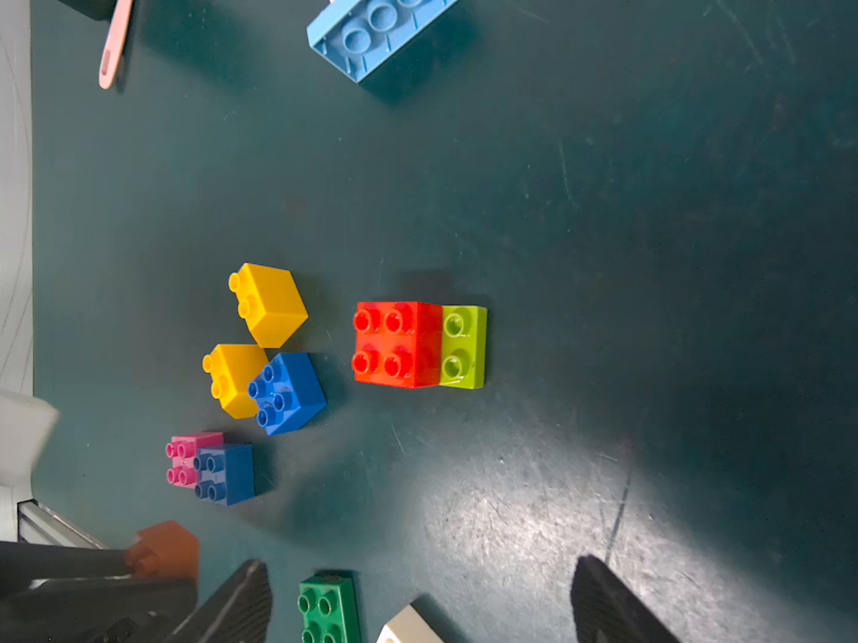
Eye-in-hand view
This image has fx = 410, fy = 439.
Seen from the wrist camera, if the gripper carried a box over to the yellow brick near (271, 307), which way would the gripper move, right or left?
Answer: Left
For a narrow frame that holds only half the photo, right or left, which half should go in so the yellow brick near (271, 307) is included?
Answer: Left
